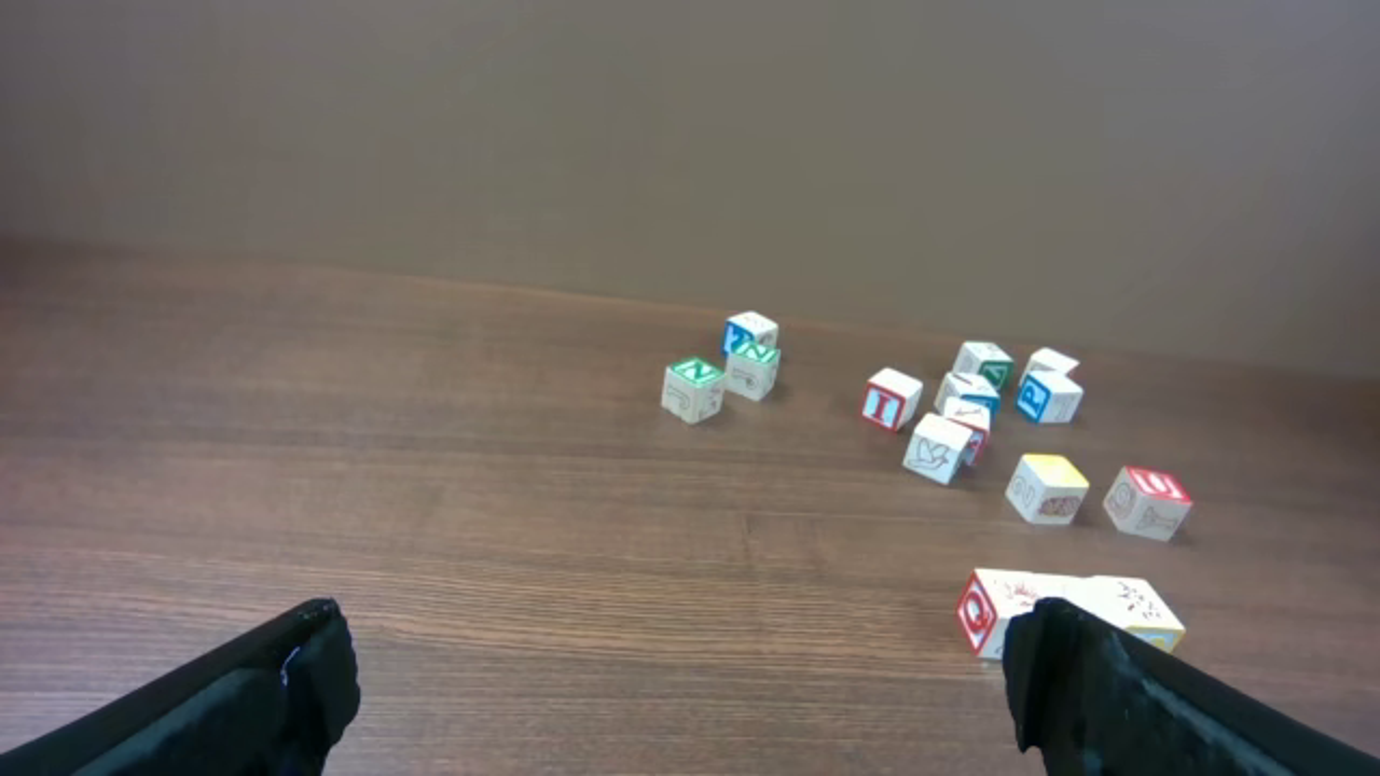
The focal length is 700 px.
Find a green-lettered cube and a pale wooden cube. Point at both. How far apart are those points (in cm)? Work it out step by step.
Green-lettered cube: at (693, 389), depth ≈ 44.8 cm
Pale wooden cube: at (1148, 503), depth ≈ 40.9 cm
Offset in the image plane ≈ 27.6 cm
Depth offset = 44.8 - 40.9 = 3.9 cm
Straight-line distance = √(offset in the image plane² + depth offset²) = √(27.6² + 3.9²) = 27.9 cm
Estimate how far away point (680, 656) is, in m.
0.300
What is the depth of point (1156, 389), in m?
0.614
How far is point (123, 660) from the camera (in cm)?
26.2
